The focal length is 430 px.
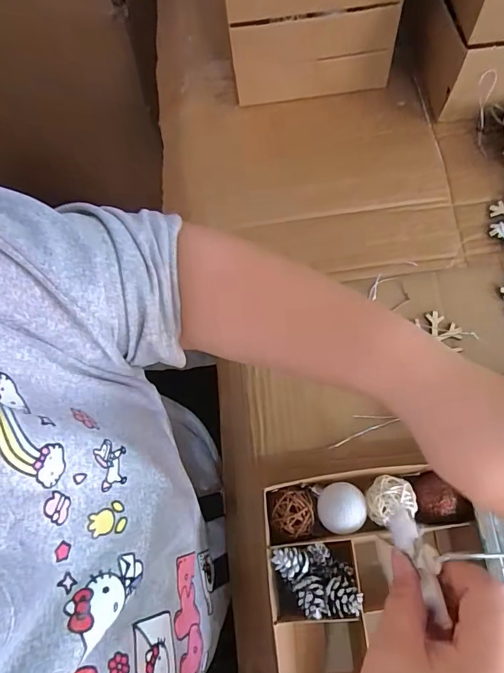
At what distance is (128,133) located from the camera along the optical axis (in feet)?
3.31

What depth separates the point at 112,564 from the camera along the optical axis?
0.719ft

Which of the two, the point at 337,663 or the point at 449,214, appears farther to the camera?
the point at 449,214

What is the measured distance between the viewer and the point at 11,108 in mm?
996

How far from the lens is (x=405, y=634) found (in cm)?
18.4

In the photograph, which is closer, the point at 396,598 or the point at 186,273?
the point at 396,598

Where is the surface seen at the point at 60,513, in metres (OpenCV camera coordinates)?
(-0.096, 0.090, 0.214)

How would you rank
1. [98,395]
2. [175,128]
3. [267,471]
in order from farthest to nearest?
1. [175,128]
2. [267,471]
3. [98,395]

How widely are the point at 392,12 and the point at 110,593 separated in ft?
1.68

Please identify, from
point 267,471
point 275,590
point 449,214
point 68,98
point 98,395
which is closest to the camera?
point 98,395

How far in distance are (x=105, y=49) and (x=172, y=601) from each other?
884 mm

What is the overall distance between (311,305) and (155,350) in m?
0.10

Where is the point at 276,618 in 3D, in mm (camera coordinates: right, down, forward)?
(17, 201, 285)

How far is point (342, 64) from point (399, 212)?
164mm

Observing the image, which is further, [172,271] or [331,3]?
[331,3]

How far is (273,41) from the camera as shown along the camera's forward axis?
0.43 m

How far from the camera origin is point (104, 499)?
0.23m

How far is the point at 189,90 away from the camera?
526mm

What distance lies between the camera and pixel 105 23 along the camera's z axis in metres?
0.75

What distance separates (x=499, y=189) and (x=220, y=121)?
0.31m

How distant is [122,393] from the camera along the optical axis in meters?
0.29

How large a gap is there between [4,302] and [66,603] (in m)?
0.15

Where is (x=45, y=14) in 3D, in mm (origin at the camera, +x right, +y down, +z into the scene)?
(-333, -517, 768)
